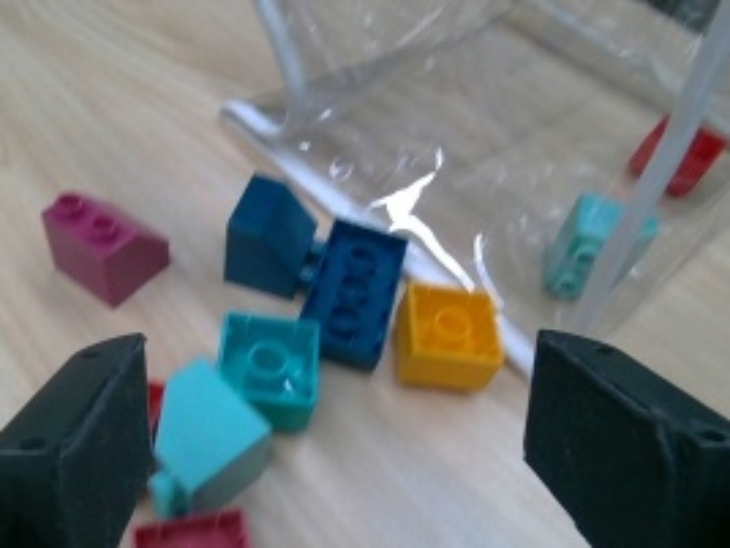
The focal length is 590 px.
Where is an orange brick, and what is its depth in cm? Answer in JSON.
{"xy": [448, 336], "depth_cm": 20.5}
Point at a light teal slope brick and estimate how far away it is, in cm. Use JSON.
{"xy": [211, 434], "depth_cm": 16.2}
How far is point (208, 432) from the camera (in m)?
0.16
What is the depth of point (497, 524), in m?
0.19
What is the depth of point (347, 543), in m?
0.18
